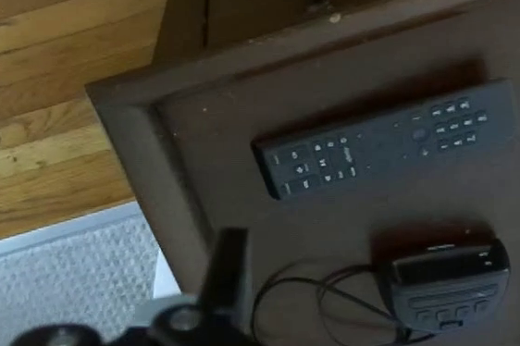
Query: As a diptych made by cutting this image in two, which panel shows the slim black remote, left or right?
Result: right
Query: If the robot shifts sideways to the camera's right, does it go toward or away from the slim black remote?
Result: toward
